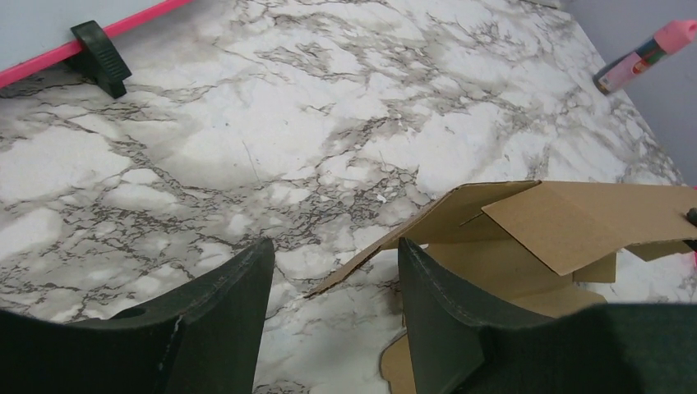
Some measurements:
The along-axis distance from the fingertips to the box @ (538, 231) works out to 0.7cm.
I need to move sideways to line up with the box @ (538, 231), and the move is 8.9cm right.
